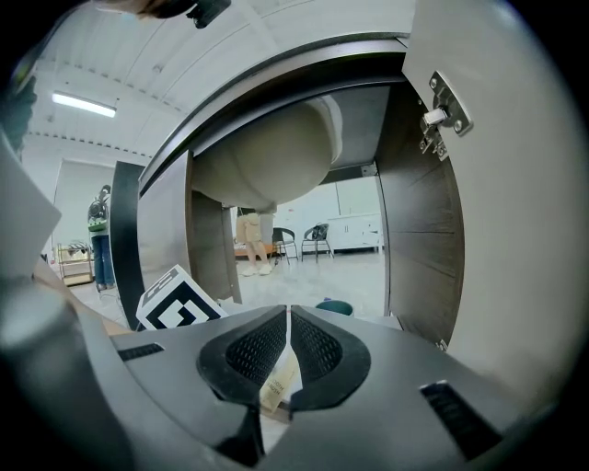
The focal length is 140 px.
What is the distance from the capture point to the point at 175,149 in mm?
210

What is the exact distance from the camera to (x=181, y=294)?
4.08 inches

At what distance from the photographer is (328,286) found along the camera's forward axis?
4.065 ft

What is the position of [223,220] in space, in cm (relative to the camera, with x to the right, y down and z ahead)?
(-38.3, -8.6, 72.3)

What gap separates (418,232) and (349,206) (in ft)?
10.244

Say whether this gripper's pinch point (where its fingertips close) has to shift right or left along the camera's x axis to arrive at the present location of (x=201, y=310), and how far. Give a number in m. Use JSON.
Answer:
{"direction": "left", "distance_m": 0.080}

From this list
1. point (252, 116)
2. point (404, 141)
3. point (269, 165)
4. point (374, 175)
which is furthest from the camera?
point (374, 175)

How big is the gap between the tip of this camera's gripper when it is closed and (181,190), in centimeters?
24.9

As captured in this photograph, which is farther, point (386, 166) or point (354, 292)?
point (354, 292)

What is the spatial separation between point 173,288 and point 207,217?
2.034 ft

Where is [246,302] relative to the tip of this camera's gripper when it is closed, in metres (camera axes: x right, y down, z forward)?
(-0.386, 0.512, 0.981)

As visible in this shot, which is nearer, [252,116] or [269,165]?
[252,116]

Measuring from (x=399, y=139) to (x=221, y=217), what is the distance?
31.11 inches

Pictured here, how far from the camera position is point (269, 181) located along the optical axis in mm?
331

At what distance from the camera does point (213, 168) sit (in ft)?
0.851

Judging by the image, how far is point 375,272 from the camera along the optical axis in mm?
1393

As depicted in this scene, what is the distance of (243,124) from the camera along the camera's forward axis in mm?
167

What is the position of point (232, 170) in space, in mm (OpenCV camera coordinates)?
(-132, -144, 277)

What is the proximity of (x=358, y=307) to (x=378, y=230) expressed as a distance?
2.046 metres

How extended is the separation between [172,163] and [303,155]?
0.295 metres

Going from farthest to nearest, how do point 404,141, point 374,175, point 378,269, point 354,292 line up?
point 378,269 > point 354,292 > point 374,175 > point 404,141

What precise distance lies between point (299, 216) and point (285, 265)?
138.9cm

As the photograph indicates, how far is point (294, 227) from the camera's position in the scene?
320.1 cm

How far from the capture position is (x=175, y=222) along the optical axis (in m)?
0.211

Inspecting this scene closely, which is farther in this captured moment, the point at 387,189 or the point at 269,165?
the point at 387,189

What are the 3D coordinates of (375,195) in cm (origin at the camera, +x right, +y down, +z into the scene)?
(190.3, -93.2, 286.6)

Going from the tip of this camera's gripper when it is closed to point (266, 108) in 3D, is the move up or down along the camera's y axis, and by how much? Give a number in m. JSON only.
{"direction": "up", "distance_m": 0.224}
